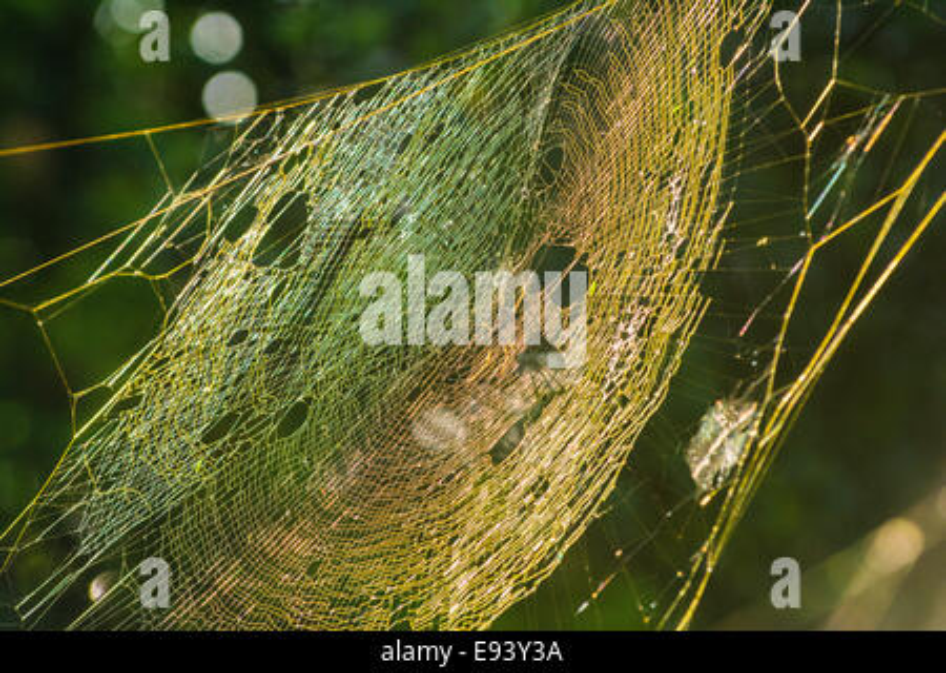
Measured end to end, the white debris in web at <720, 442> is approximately 42 mm.
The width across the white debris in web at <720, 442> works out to 21 mm.
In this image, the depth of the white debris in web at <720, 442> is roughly 571 mm.
